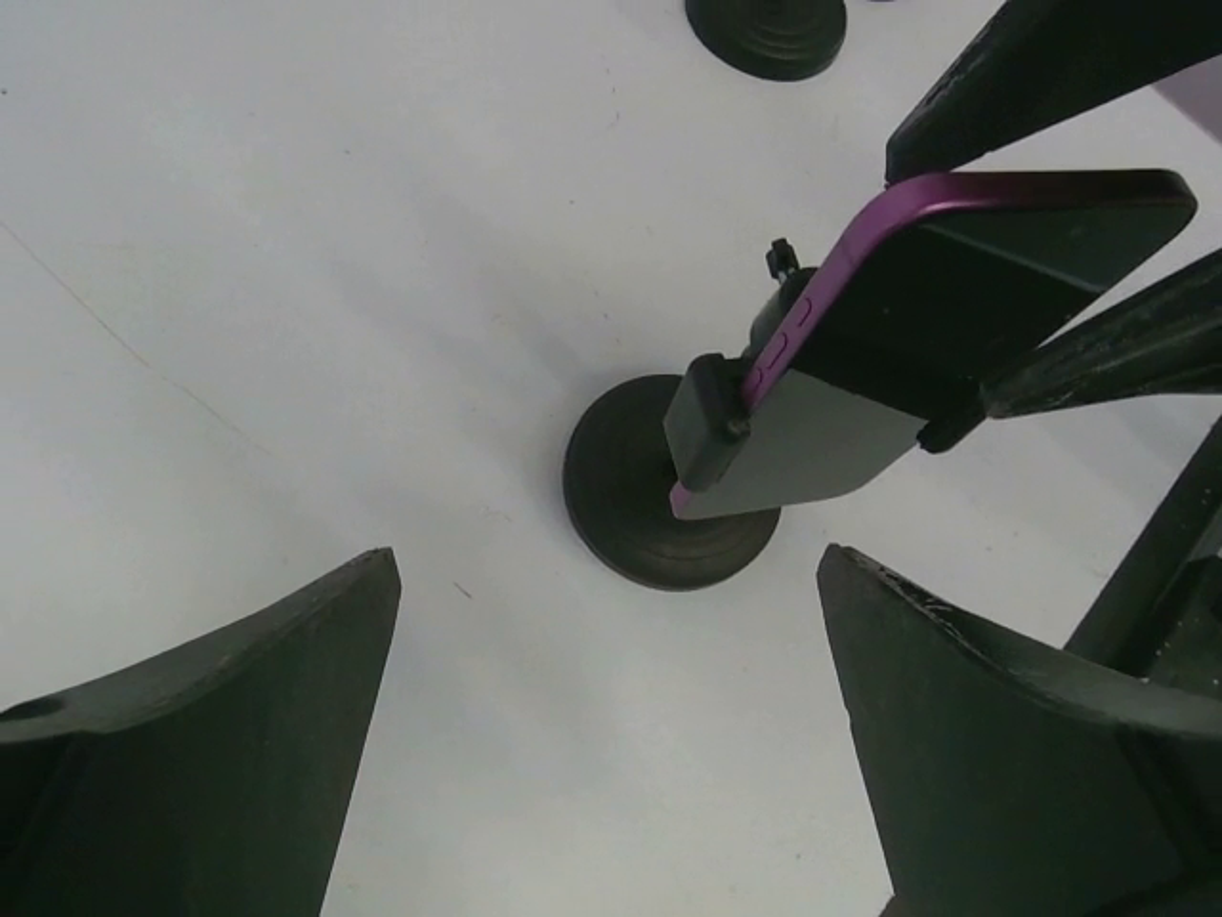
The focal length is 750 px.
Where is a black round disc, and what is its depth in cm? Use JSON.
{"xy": [621, 476], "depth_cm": 37.0}
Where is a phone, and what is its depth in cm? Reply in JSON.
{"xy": [961, 268], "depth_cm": 14.4}
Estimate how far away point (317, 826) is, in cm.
11.0
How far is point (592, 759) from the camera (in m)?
0.337
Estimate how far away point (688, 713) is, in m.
0.351
